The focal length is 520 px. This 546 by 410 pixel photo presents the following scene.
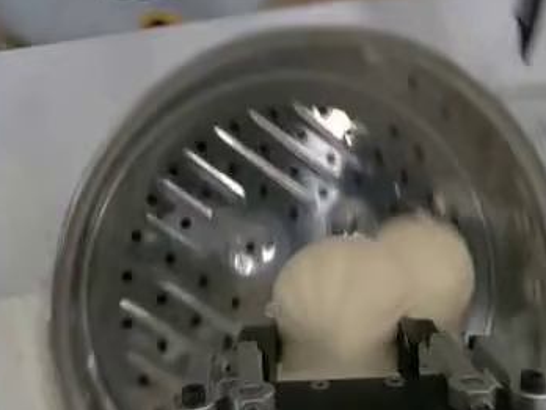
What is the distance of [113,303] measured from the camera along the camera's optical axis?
12.49 inches

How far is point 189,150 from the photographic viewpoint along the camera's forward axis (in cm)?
33.3

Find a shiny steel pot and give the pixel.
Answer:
[88, 261]

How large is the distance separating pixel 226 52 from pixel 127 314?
166 millimetres

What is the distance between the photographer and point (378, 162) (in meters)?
0.361

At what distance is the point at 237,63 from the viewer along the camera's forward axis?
0.953 ft

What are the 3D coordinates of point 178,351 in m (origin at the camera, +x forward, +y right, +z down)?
(0.326, -0.059, 0.091)

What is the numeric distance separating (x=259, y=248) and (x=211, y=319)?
54 mm

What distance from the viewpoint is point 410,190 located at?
36.6 centimetres

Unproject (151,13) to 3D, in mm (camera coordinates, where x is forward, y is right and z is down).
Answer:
(983, -223, -355)

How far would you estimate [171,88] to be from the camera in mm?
263

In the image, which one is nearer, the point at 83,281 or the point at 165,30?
the point at 83,281

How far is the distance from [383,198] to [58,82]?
293 millimetres

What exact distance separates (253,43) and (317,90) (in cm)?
8.8

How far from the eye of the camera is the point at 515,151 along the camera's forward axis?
0.312 meters

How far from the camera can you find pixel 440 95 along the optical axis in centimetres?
31.5

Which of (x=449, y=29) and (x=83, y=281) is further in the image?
(x=449, y=29)

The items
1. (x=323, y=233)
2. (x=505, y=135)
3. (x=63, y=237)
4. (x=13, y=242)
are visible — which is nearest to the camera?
(x=63, y=237)

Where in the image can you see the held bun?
(333, 292)
